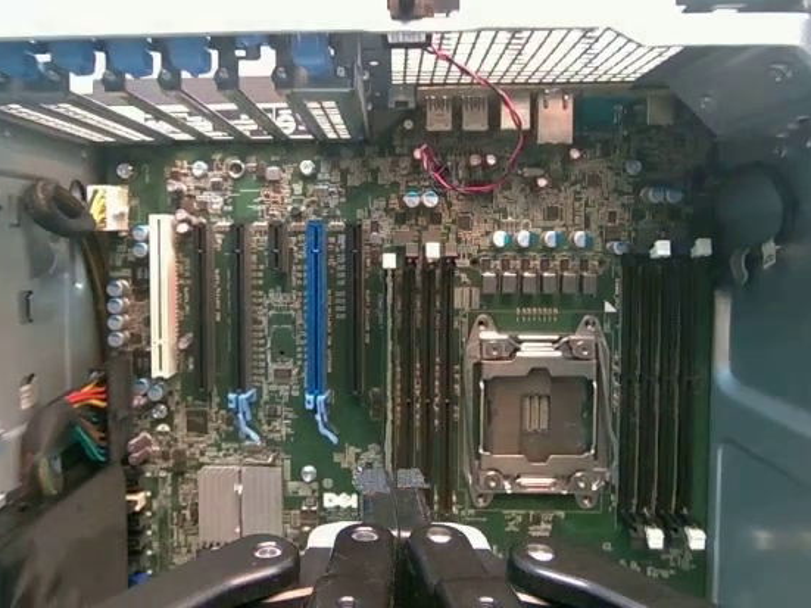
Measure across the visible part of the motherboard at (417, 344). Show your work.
True span: about 32.1 cm
Edges: (109, 344), (708, 344)
Span in the image = 708 - 109 = 599 px
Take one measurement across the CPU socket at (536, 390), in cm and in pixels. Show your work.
True span: about 8.6 cm
Edges: (535, 493), (537, 332)
Span in the image = sqrt((537 - 535)^2 + (493 - 332)^2) = 161 px
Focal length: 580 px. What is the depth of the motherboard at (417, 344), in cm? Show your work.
Depth = focal length * true span / span in the image = 580 * 32.1 / 599 = 31.1 cm
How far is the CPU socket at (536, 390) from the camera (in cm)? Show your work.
Depth = focal length * true span / span in the image = 580 * 8.6 / 161 = 31.0 cm
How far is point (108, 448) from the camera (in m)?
0.300
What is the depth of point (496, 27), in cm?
15.9
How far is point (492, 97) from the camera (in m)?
0.285
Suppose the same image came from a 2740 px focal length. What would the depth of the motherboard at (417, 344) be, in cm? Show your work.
Depth = focal length * true span / span in the image = 2740 * 32.1 / 599 = 146.8 cm
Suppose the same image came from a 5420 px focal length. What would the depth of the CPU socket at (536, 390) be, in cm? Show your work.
Depth = focal length * true span / span in the image = 5420 * 8.6 / 161 = 289.5 cm
